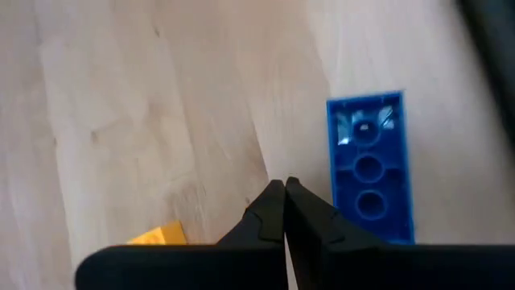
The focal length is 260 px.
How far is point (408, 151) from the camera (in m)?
0.125
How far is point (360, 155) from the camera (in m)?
0.112
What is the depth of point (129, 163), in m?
0.194
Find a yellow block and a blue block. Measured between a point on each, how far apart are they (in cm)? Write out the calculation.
Yellow block: pixel (166, 234), depth: about 16.6 cm
Blue block: pixel (365, 118), depth: about 11.5 cm
Gap in the image plane: about 12.6 cm
Depth gap = 16.6 - 11.5 = 5.1 cm
Total distance = sqrt(gap in the image plane^2 + depth gap^2) = sqrt(12.6^2 + 5.1^2) = 13.6 cm
